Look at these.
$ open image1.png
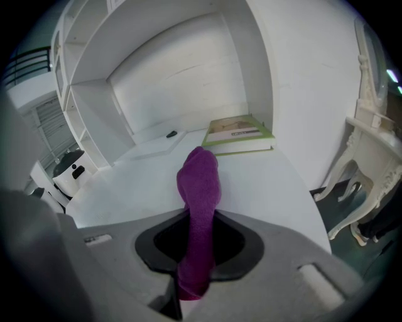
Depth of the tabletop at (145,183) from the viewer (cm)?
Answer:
21 cm
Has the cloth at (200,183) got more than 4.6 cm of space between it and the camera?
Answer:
Yes
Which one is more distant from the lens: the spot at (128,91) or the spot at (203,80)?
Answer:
The spot at (128,91)
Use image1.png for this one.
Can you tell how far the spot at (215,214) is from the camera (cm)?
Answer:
9 cm
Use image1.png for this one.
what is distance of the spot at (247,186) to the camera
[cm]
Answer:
13 cm
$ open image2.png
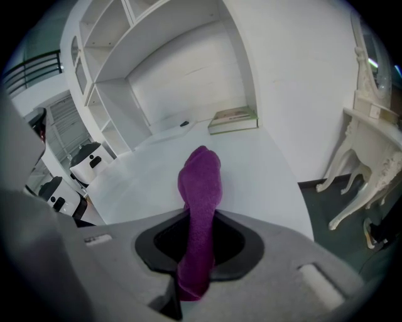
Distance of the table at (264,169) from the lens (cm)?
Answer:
14 cm
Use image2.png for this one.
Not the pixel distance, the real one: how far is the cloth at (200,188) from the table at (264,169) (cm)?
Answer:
12 cm
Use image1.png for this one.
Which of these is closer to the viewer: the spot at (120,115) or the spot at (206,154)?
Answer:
The spot at (206,154)
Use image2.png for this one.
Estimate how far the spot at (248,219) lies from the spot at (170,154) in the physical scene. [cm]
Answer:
28 cm
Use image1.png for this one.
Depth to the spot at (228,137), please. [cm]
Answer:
21 cm
